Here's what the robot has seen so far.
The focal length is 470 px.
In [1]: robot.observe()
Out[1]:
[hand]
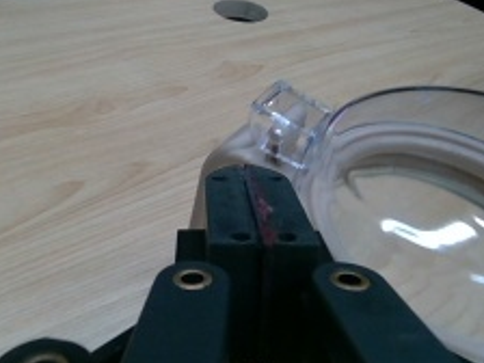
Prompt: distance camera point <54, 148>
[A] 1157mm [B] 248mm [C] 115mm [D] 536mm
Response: B

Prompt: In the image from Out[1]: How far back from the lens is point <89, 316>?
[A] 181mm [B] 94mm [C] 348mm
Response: A

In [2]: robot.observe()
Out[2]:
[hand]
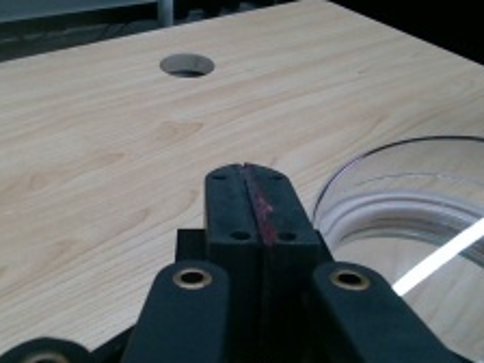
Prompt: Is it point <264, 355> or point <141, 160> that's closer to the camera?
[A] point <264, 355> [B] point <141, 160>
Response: A

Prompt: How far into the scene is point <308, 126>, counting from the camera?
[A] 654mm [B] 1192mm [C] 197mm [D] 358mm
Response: D

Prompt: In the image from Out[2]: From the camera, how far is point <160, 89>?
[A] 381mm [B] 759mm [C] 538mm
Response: A

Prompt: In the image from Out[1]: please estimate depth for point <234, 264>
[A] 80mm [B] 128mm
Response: A

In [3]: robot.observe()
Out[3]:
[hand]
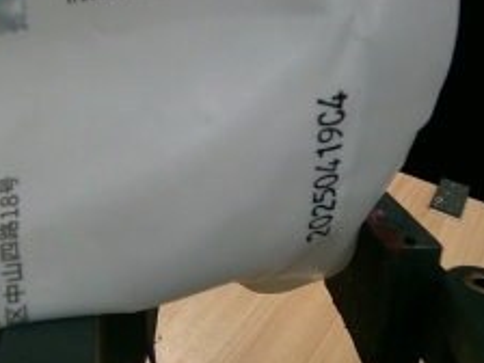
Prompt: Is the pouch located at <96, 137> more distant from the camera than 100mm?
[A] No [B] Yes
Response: A

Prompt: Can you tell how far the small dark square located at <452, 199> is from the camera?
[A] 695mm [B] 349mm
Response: B

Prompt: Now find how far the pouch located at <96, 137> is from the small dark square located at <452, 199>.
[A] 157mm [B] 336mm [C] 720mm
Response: B

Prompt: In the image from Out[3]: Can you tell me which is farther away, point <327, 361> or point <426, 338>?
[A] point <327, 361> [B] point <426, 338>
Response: A

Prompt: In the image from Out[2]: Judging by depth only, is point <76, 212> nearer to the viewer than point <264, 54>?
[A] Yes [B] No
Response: A

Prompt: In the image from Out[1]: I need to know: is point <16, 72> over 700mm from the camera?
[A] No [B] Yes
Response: A

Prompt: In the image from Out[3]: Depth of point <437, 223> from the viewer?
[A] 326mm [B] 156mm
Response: A

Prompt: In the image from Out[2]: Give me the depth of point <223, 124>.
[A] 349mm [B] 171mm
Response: A

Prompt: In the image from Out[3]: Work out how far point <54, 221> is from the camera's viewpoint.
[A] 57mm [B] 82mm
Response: A

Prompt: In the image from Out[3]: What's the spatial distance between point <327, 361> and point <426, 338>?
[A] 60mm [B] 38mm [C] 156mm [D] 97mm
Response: C

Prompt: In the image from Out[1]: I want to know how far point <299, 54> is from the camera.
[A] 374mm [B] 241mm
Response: A

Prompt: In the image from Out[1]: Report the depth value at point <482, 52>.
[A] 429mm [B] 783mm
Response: A

